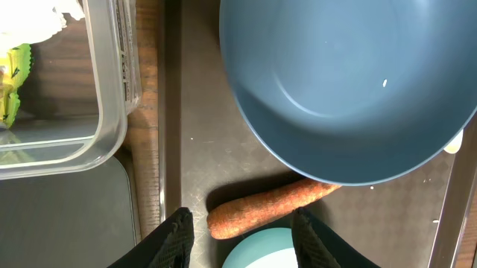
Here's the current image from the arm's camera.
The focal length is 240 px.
How far sideways must you move the gripper to be aligned with the carrot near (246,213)? Measure in cm. Positive means right. -> 0.5
Checking: how far is the carrot from my camera right now? Measure in cm. -> 18.4
